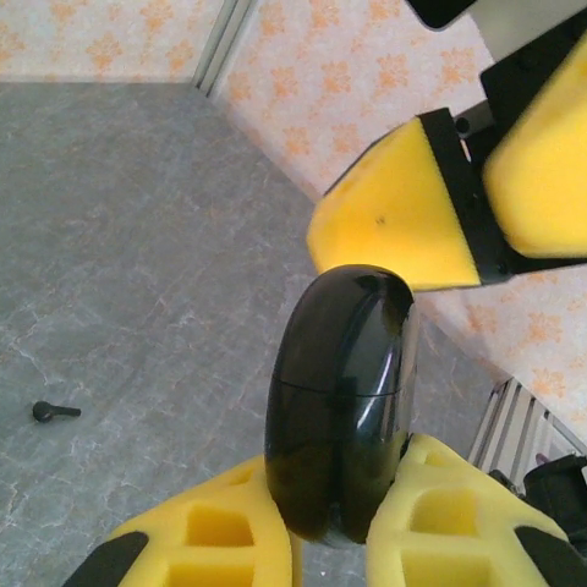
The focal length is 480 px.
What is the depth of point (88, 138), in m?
0.582
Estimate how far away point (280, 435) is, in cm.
6.9
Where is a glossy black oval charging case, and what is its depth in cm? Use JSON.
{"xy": [344, 378], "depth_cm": 6.6}
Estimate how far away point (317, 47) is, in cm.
74.2
